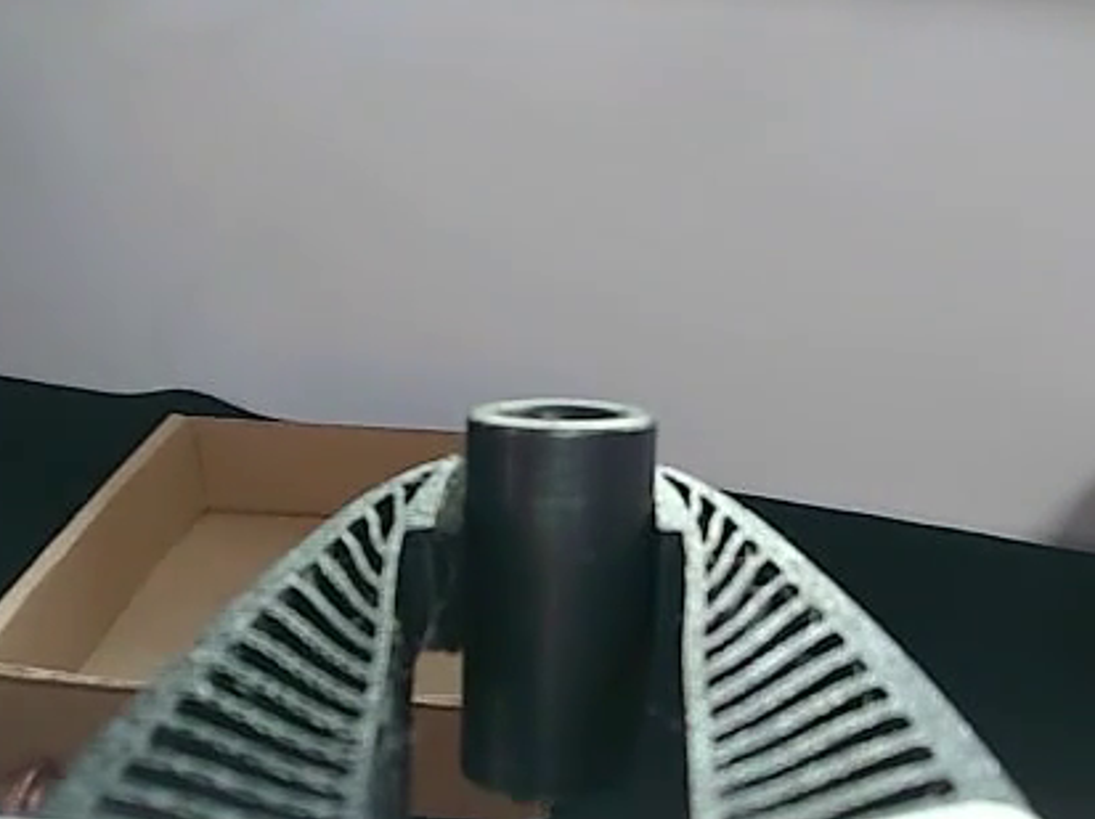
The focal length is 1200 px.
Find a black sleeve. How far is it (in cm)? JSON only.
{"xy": [558, 608], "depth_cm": 12.2}
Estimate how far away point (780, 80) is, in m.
0.459
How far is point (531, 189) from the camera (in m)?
0.499
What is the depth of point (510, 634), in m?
0.123
